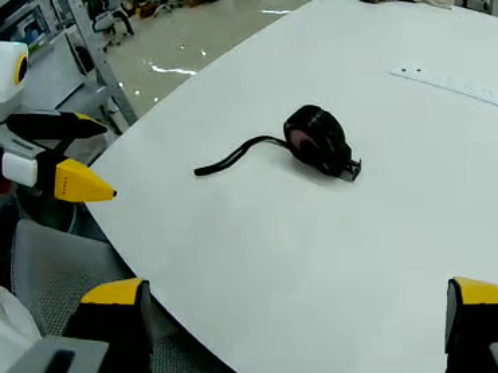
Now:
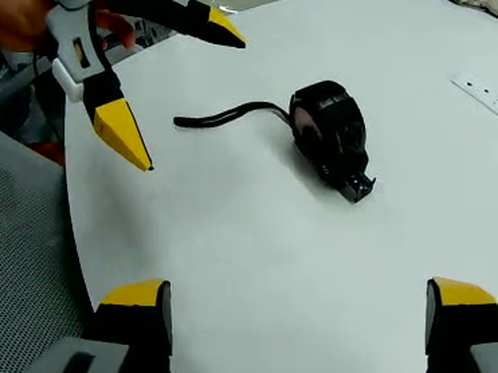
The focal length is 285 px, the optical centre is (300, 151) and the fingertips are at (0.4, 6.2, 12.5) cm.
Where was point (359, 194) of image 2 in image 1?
[354, 174]
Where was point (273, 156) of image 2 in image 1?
[282, 171]
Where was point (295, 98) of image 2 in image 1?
[288, 124]
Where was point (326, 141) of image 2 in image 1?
[321, 146]
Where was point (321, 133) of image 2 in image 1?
[315, 142]
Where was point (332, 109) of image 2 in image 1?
[317, 123]
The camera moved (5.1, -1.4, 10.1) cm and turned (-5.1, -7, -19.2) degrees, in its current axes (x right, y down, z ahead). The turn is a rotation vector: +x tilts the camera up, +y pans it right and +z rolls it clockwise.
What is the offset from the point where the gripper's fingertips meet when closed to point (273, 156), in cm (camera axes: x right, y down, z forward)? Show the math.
In image 1: (282, 171)
Lens distortion: small
Without the rotation = (282, 171) rotated by (5.1, 7, 19.2) degrees = (315, 145)
Parallax in x = 315 - 273 = 42 px
Pixels from centre = 315 - 300 = 15 px
Depth = (focal length * move right - pixels from centre * move ahead) / parallax = (285 * 5.1 - 15 * 10.1) / 42 = (1453.5 - 151.5) / 42 = 1302 / 42 = 31.0 cm
Right of the camera = (x - centre x) * depth / focal length = (273 - 300) * 31.0 / 285 = -2.9 cm
Down from the camera = (y - centre y) * depth / focal length = (156 - 151) * 31.0 / 285 = 0.5 cm
Offset = (right, down, depth) - fingertips = (-2.9, 0.5, 31.0) - (0.4, 6.2, 12.5) = (-3.3, -5.7, 18.5) cm
Would the fingertips close on that exact spot? no
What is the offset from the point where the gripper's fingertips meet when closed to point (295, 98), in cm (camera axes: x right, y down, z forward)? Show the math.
In image 1: (288, 124)
Lens distortion: small
Without the rotation = (288, 124) rotated by (5.1, 7, 19.2) degrees = (336, 102)
Parallax in x = 336 - 295 = 41 px
Pixels from centre = 336 - 300 = 36 px
Depth = (focal length * move right - pixels from centre * move ahead) / parallax = (285 * 5.1 - 36 * 10.1) / 41 = (1453.5 - 363.6) / 41 = 1089.9 / 41 = 26.6 cm
Right of the camera = (x - centre x) * depth / focal length = (295 - 300) * 26.6 / 285 = -0.5 cm
Down from the camera = (y - centre y) * depth / focal length = (98 - 151) * 26.6 / 285 = -4.9 cm
Offset = (right, down, depth) - fingertips = (-0.5, -4.9, 26.6) - (0.4, 6.2, 12.5) = (-0.9, -11.1, 14.1) cm
Would the fingertips close on that exact spot? no
